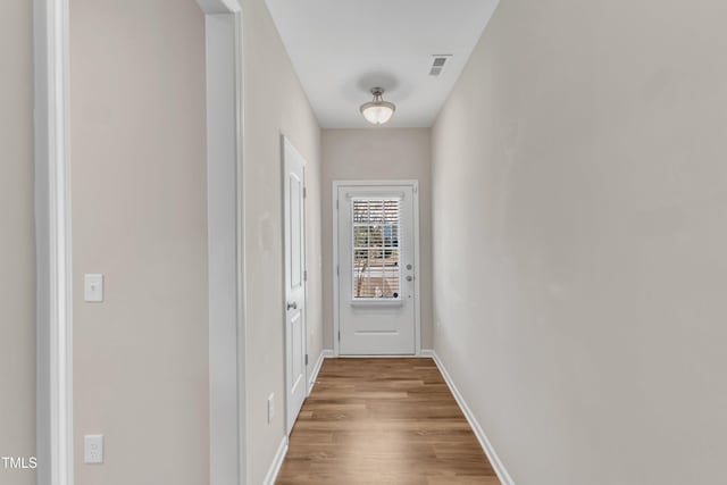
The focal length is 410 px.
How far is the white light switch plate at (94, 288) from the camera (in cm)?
192.2
